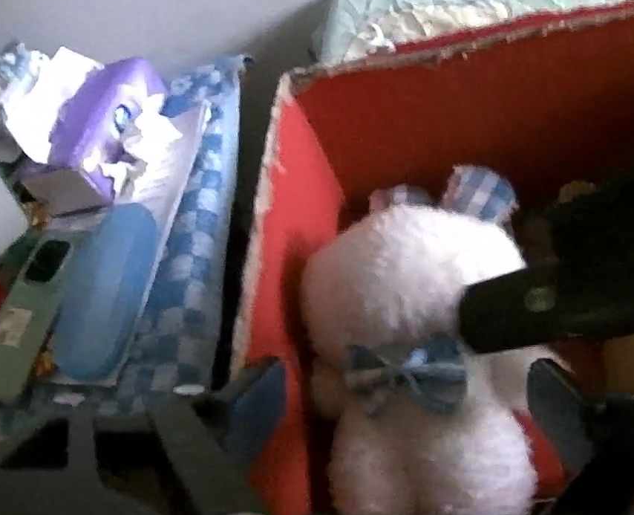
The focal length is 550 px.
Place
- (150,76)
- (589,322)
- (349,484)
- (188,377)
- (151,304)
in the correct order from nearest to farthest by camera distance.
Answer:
(589,322)
(349,484)
(188,377)
(151,304)
(150,76)

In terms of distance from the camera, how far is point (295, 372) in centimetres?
18.7

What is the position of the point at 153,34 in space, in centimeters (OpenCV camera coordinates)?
(-20.6, -26.4, 61.5)

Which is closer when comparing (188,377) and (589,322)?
(589,322)

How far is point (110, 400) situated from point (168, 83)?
0.366 m

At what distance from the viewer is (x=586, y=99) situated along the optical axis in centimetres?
21.9

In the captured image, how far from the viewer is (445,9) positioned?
461 millimetres

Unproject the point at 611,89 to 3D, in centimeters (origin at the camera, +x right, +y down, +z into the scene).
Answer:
(12.8, -7.5, 21.2)

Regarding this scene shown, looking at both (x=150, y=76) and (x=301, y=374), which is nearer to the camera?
(x=301, y=374)

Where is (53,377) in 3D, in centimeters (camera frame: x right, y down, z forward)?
(-20.3, 9.0, 38.4)

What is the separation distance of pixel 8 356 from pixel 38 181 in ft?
0.550

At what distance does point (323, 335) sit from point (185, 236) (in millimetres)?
253

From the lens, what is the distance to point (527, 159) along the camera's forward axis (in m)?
0.250

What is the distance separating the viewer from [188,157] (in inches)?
18.60

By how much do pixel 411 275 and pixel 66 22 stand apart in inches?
24.37

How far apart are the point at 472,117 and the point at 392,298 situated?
108 millimetres

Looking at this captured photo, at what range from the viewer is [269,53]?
0.634m

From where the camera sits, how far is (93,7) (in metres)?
0.581

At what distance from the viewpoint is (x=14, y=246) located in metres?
0.451

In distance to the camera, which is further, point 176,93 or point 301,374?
point 176,93

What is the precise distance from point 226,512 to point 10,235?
434 millimetres

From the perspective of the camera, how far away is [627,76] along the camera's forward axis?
20.6 centimetres

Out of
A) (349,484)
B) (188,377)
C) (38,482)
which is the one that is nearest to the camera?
(38,482)
